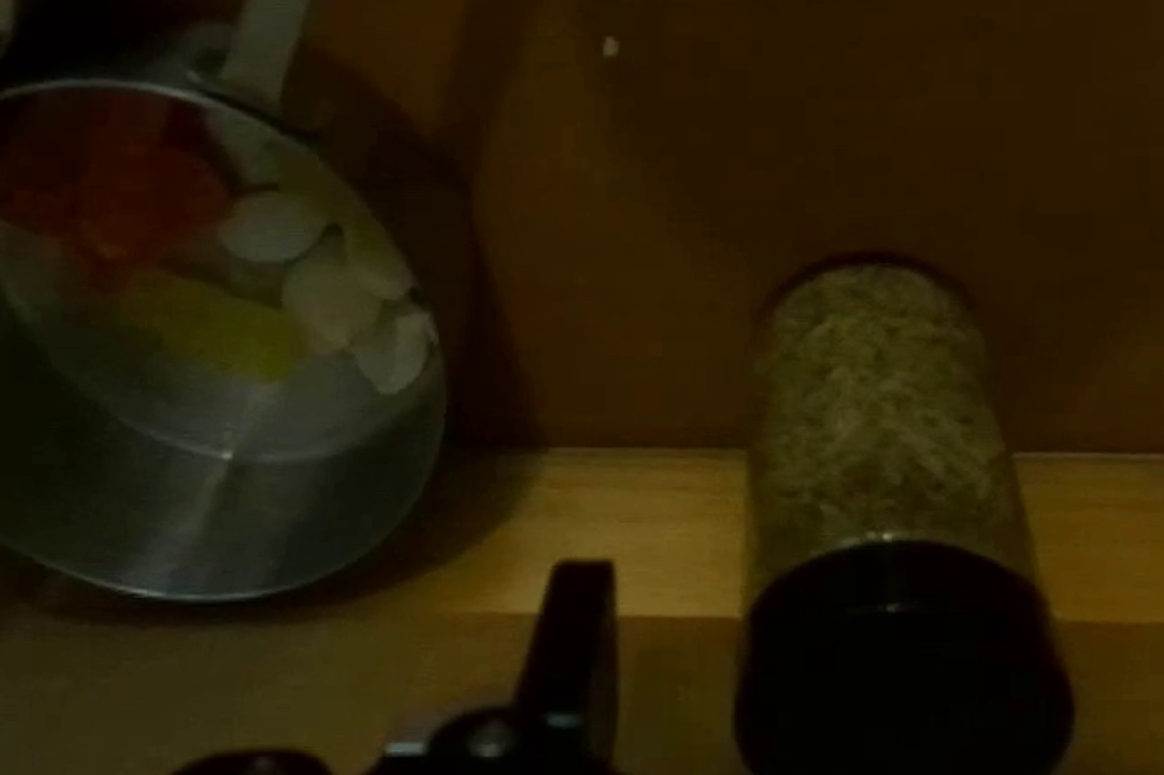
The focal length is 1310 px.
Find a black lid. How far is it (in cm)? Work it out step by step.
Position in the image: (907, 684)
Edge pixels: (736, 696), (1066, 680)
Size in the image = √((1066 - 736)² + (696 - 680)²) = 330 px
Actual size ≈ 4.7 cm
Depth = focal length · actual size / size in the image = 1310 · 4.7 / 330 = 18.7 cm
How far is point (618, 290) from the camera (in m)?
0.249
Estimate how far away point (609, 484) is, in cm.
26.4
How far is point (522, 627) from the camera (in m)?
0.233
